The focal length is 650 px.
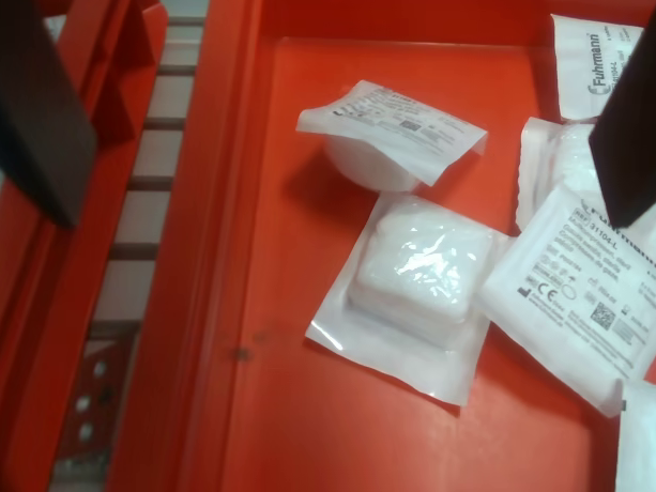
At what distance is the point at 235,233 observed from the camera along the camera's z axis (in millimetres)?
264

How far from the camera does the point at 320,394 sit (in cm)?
26.7

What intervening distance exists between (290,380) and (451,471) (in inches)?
2.82

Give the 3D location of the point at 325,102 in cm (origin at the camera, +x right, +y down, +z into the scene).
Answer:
(-0.1, -7.8, 35.2)

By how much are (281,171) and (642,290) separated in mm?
170

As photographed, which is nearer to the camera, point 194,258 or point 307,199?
point 194,258

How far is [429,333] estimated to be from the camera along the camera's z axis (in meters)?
0.269

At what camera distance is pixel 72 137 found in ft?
0.331

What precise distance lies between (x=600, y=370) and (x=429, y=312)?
6.6 centimetres

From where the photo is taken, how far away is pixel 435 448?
0.840ft

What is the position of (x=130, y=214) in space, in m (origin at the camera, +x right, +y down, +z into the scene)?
(-0.094, -0.015, 0.311)

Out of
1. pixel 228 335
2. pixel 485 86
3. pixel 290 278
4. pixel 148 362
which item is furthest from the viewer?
pixel 485 86

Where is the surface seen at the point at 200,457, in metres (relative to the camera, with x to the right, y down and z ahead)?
(-0.040, 0.066, 0.207)

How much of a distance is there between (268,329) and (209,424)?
0.070 metres

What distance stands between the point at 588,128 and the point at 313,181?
132 mm

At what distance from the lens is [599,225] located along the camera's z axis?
26.9 cm

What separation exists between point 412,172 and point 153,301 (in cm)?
12.2

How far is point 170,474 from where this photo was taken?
182mm

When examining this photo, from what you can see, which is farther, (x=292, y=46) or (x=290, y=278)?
(x=292, y=46)

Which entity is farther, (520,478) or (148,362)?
(520,478)

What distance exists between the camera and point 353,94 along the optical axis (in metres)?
0.319

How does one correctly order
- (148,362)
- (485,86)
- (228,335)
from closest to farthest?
(148,362)
(228,335)
(485,86)

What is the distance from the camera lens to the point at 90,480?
0.823 feet
